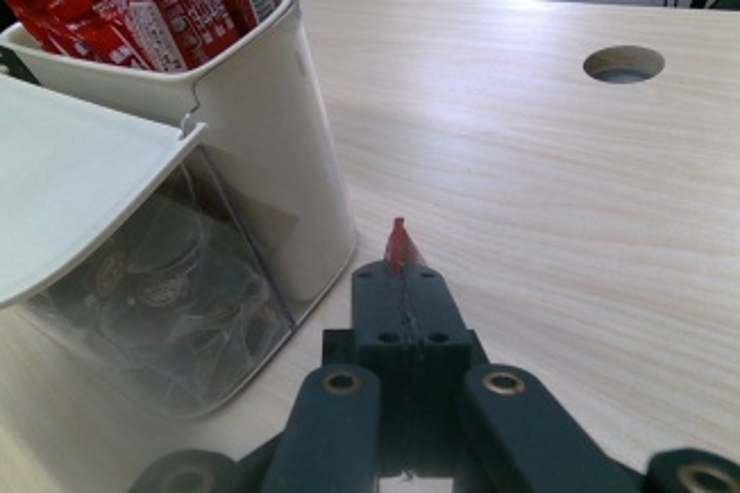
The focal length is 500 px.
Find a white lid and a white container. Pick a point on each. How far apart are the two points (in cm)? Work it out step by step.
White lid: at (23, 176), depth ≈ 17.9 cm
White container: at (116, 198), depth ≈ 15.2 cm
Offset in the image plane ≈ 4.9 cm
Depth offset = 17.9 - 15.2 = 2.7 cm
Total distance = √(offset in the image plane² + depth offset²) = √(4.9² + 2.7²) = 5.6 cm
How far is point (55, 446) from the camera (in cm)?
24.3
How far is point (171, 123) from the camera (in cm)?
17.8
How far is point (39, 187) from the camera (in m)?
0.172
